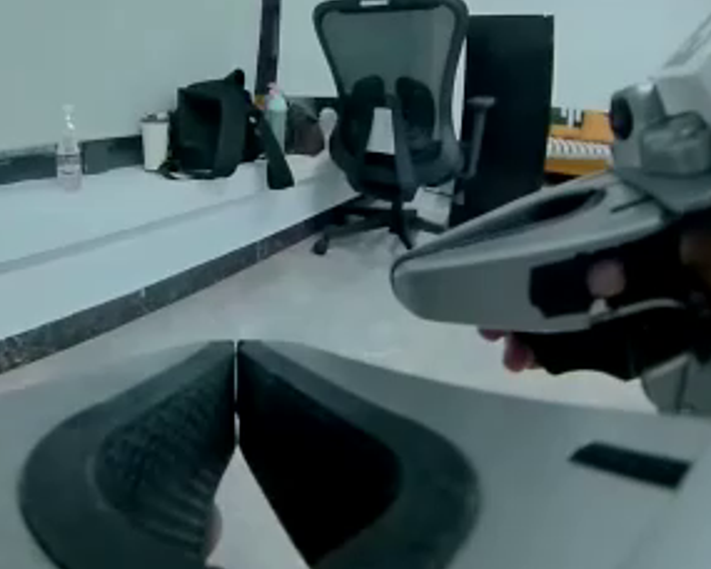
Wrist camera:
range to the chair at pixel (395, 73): 1.2 metres
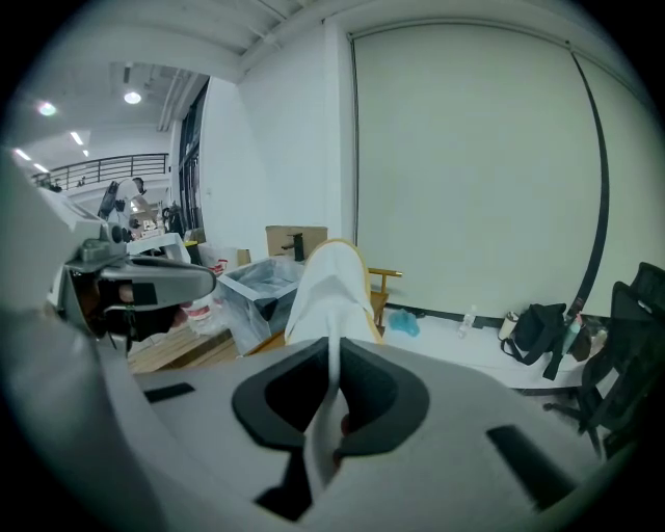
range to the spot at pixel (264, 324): 0.5 metres
